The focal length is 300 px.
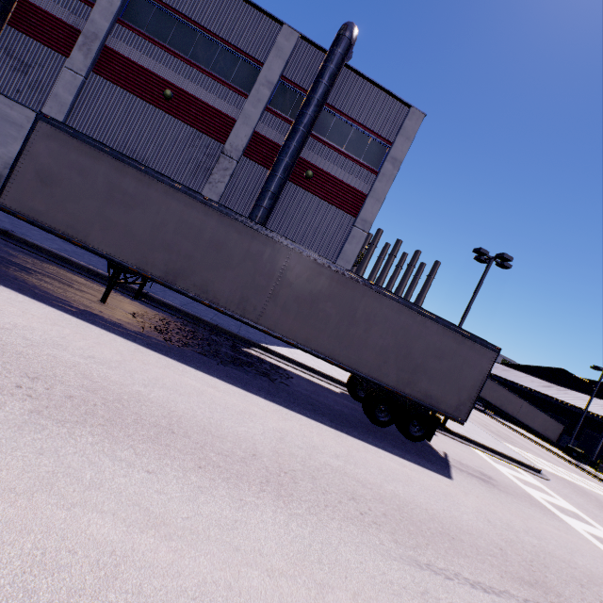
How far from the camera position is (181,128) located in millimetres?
15477

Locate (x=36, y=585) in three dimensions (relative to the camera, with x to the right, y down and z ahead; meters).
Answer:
(-1.78, 1.90, 2.02)

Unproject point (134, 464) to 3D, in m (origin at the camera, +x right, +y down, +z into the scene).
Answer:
(-1.90, 1.85, 3.43)

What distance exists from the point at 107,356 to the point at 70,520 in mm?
3634

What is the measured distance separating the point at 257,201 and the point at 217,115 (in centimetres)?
545

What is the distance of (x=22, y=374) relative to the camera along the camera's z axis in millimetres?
4016

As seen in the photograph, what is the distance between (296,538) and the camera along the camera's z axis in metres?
3.49

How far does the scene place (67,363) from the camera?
479 centimetres

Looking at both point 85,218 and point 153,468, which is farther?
point 85,218

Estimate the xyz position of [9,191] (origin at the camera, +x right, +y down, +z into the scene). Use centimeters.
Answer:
(-781, -294, 808)

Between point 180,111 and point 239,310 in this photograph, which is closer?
point 239,310

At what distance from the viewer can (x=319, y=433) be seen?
6.82 meters

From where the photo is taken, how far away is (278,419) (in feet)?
21.3

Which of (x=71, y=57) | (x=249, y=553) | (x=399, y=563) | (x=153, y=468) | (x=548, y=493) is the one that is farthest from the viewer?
(x=71, y=57)

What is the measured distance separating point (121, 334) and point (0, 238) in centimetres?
733

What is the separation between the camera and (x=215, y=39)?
1543 centimetres

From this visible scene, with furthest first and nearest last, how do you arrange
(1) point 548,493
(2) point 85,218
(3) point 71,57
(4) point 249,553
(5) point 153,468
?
1. (3) point 71,57
2. (1) point 548,493
3. (2) point 85,218
4. (5) point 153,468
5. (4) point 249,553

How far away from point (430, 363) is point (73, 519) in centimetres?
941

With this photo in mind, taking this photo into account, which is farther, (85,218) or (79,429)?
(85,218)

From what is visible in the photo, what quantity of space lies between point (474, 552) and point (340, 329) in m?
5.69

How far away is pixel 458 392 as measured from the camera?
989 centimetres

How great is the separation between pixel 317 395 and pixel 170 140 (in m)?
14.5

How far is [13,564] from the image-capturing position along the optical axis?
2.07m
